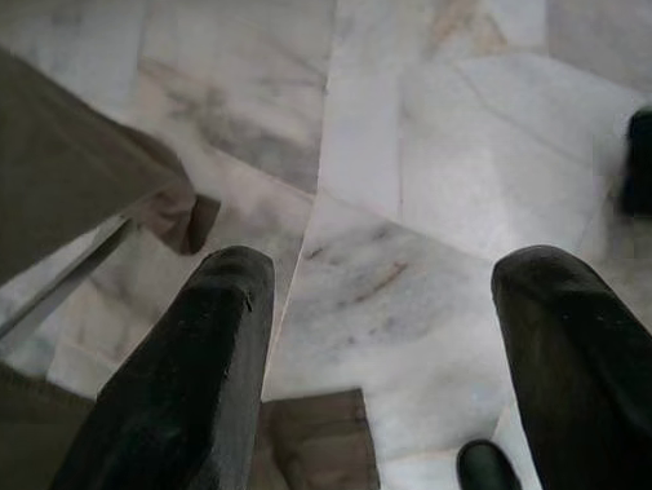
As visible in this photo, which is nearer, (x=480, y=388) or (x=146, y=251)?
(x=480, y=388)

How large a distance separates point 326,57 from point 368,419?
533 millimetres

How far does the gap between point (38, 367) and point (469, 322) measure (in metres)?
0.62

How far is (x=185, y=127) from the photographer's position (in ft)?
2.67

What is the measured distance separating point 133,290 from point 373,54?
19.72 inches

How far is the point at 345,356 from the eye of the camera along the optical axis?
2.281 ft

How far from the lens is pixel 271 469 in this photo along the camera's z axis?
551mm

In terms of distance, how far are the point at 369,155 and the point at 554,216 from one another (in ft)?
0.88

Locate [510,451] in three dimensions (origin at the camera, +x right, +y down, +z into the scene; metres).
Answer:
(0.231, 0.258, 0.637)

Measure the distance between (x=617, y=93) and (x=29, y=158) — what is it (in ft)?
2.39

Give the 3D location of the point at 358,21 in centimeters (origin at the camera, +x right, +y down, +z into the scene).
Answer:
(5.1, -34.9, 80.0)

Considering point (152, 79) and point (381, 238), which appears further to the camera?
point (152, 79)

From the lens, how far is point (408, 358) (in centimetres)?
68.0

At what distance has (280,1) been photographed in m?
0.83

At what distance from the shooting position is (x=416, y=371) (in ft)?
2.21

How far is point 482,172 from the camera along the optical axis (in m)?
0.71

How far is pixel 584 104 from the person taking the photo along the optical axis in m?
0.71

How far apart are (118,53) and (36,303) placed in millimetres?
481

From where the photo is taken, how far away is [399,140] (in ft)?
2.44

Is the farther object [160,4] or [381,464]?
[160,4]

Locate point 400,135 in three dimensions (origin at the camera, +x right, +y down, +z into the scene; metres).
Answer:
(0.109, -0.160, 0.746)
